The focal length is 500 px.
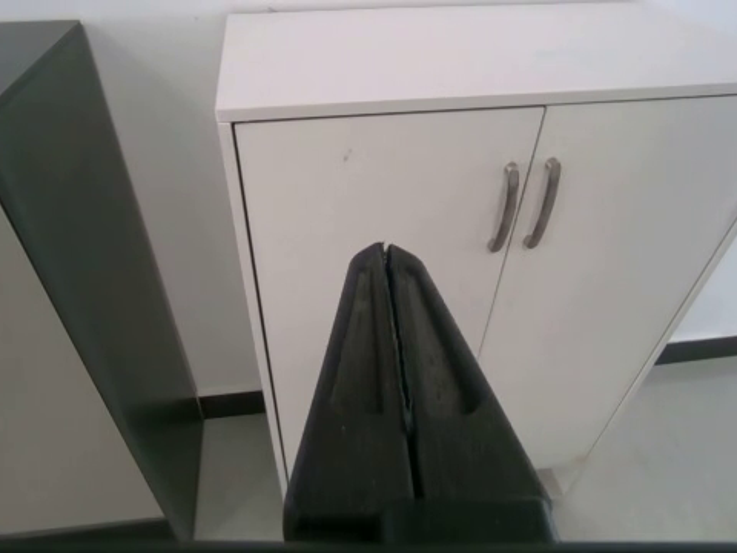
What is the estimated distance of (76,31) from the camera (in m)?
0.553

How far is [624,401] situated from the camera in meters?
0.766

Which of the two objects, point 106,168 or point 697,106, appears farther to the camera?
point 106,168

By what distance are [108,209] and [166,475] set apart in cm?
42.9

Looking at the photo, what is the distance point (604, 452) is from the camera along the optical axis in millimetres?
1069

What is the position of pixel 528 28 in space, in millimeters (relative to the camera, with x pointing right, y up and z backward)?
(177, 276, -573)

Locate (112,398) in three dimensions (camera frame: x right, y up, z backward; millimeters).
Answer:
(-303, -145, -578)

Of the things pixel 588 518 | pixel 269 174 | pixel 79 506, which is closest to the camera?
pixel 269 174

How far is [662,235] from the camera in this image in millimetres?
555

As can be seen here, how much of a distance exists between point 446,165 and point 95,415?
1.599ft

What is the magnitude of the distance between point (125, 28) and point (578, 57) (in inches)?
19.89

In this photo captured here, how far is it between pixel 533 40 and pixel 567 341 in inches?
14.19

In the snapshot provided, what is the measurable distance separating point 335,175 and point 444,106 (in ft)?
0.340

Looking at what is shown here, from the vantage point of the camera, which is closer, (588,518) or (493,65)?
(493,65)

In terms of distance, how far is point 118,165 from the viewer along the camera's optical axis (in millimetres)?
666

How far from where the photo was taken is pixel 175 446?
844mm

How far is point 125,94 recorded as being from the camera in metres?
0.639

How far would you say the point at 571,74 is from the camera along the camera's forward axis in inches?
17.66

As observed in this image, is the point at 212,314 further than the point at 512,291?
Yes

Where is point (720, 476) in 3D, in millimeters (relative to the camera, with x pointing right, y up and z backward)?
(723, -413, -1061)

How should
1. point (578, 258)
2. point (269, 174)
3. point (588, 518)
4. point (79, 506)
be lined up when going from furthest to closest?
point (588, 518) > point (79, 506) > point (578, 258) > point (269, 174)

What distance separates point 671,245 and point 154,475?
0.735m

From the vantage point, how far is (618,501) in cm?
101.2
